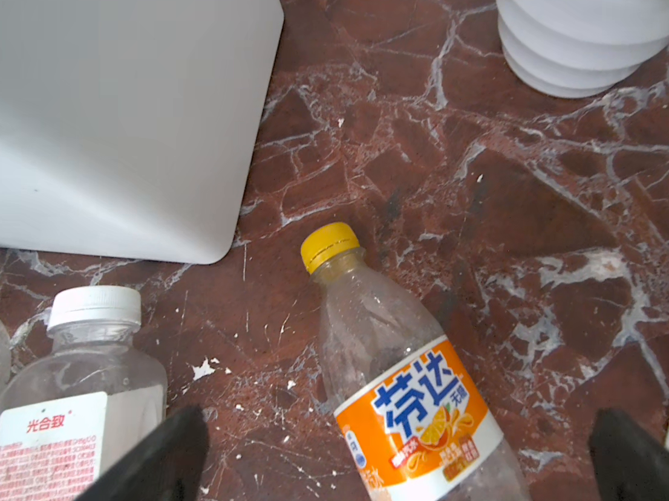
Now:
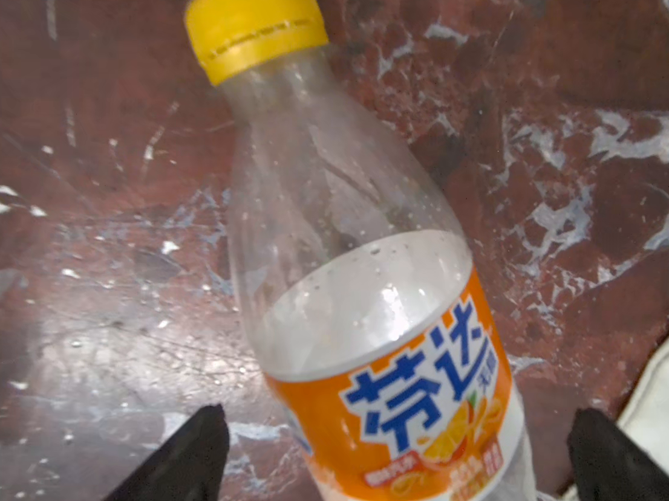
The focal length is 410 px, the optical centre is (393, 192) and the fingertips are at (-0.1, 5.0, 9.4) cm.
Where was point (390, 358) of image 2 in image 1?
[393, 377]
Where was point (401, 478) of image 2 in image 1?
[411, 457]
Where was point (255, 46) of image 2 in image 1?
[326, 252]
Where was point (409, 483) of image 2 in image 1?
[416, 460]
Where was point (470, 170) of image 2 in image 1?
[462, 309]
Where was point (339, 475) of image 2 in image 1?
[379, 469]
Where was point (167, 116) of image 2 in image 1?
[292, 308]
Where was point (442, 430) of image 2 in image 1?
[429, 423]
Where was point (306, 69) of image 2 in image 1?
[350, 258]
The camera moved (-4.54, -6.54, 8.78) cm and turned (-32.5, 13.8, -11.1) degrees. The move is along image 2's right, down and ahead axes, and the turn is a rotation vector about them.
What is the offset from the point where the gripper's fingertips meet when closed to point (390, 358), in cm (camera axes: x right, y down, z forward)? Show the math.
Same point in image 1: (393, 377)
Lens distortion: small
Corrected for the turn = (393, 377) rotated by (32.5, -13.8, 11.1) degrees = (282, 122)
Parallax in y = 122 - 358 = -236 px
Pixels from centre = 122 - 192 = -70 px
Depth = (focal length × move down - pixels from centre × move ahead) / parallax = (410 × (-6.54) - (-70) × 8.78) / (-236) = (-2681.4 - (-614.6)) / (-236) = -2066.8 / (-236) = 8.8 cm
Right of the camera ≈ -0.1 cm
Down from the camera ≈ 3.3 cm
Offset = (right, down, depth) - fingertips = (-0.1, 3.3, 8.8) - (-0.1, 5.0, 9.4) = (0.0, -1.7, -0.6) cm
Is that point where the fingertips would close? no
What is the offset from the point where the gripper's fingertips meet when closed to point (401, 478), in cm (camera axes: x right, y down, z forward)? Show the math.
Same point in image 1: (411, 457)
Lens distortion: small
Corrected for the turn = (411, 457) rotated by (32.5, -13.8, 11.1) degrees = (291, 188)
Parallax in y = 188 - 478 = -290 px
Pixels from centre = 188 - 192 = -4 px
Depth = (focal length × move down - pixels from centre × move ahead) / parallax = (410 × (-6.54) - (-4) × 8.78) / (-290) = (-2681.4 - (-35.12)) / (-290) = -2646.28 / (-290) = 9.1 cm
Right of the camera ≈ 0.2 cm
Down from the camera ≈ 6.0 cm
Offset = (right, down, depth) - fingertips = (0.2, 6.0, 9.1) - (-0.1, 5.0, 9.4) = (0.3, 1.0, -0.3) cm
Is that point where the fingertips would close? yes
